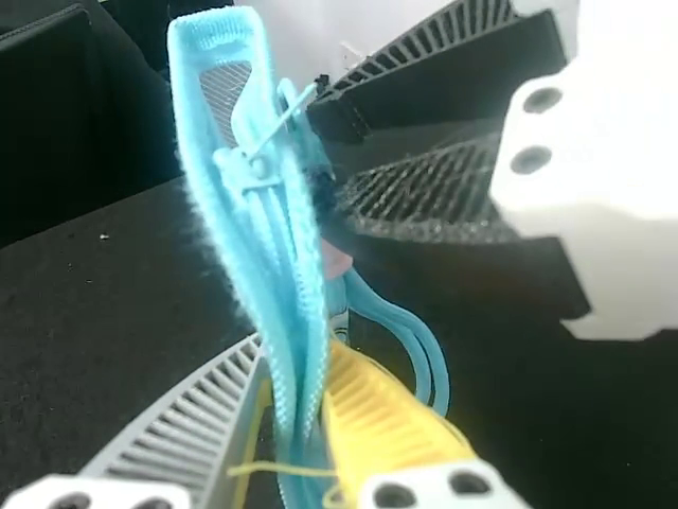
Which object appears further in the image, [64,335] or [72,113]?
[72,113]

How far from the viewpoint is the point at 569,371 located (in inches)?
11.14

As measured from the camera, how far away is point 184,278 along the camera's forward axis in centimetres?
36.6

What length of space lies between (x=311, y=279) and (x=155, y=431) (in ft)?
0.14

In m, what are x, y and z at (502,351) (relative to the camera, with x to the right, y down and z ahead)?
(0.109, 0.064, 0.299)

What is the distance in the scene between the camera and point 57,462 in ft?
0.94

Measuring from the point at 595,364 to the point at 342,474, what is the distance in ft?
0.83

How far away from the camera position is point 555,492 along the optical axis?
239mm

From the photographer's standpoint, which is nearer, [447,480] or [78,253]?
[447,480]

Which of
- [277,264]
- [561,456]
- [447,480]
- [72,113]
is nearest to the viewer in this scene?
[447,480]

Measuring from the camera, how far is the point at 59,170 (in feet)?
1.88

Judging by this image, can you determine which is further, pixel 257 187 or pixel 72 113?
pixel 72 113

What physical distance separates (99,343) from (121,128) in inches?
13.99

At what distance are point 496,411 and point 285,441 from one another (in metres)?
0.20

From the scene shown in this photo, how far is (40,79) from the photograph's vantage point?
50.9cm

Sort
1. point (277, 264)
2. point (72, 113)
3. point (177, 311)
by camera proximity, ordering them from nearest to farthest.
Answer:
1. point (277, 264)
2. point (177, 311)
3. point (72, 113)

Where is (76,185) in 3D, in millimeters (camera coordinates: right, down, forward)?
(-311, -79, 600)

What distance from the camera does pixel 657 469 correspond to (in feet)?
0.78

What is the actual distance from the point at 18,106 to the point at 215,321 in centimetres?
36.1

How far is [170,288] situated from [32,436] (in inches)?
4.91

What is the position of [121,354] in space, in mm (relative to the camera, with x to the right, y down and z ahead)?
(-140, 72, 329)

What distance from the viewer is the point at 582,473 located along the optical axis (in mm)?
243

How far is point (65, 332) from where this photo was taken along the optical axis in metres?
0.35
